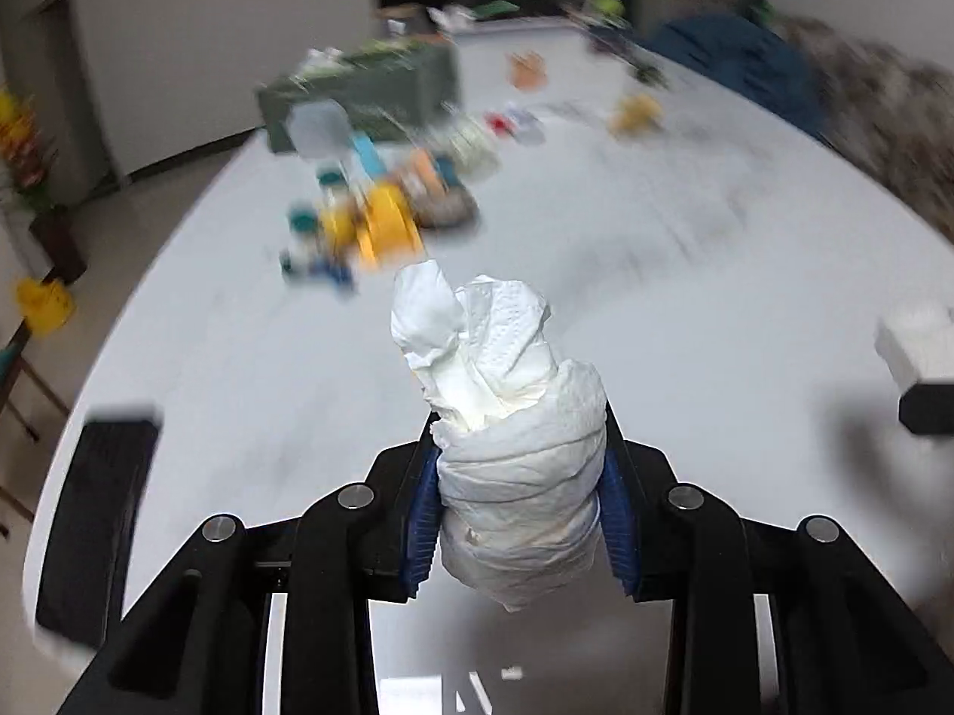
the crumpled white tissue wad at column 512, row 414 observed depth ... 87 mm
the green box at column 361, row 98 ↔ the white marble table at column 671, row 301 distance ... 413 mm
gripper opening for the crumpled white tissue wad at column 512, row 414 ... 36 mm
